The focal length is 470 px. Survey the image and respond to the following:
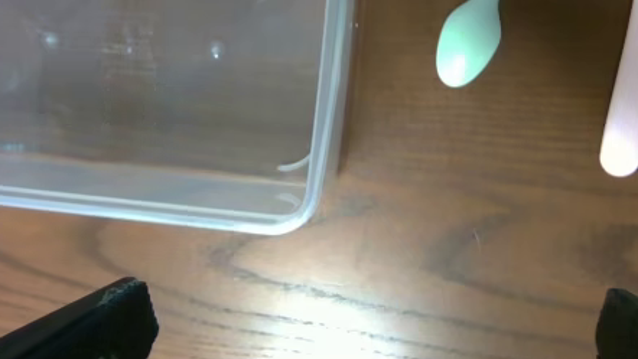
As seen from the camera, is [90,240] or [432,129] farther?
[90,240]

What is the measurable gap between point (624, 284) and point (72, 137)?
36.0 cm

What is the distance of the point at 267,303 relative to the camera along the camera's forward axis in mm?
307

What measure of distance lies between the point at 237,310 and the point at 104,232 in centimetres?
10.5

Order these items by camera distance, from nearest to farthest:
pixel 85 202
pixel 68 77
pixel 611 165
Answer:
1. pixel 85 202
2. pixel 611 165
3. pixel 68 77

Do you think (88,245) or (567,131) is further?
(88,245)

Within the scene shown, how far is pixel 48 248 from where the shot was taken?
1.121 ft

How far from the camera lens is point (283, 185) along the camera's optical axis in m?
0.298

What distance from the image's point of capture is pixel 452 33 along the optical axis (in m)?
0.258

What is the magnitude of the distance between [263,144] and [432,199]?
110 mm

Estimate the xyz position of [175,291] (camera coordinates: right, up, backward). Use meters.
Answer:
(-0.092, -0.073, -0.321)

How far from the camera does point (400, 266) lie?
0.936ft

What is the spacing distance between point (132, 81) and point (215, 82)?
59 millimetres

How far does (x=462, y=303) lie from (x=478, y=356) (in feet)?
0.109

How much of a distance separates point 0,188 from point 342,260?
0.597 feet

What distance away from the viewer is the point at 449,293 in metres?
0.280

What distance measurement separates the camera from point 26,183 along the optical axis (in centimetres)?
34.3

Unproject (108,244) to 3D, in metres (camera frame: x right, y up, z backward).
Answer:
(-0.138, -0.043, -0.330)

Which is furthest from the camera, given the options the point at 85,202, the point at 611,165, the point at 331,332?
the point at 331,332

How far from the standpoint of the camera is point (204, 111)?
0.308m

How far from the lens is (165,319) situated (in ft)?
1.064

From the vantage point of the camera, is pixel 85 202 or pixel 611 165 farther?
pixel 611 165

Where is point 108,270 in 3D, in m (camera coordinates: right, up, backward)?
(-0.138, -0.060, -0.332)
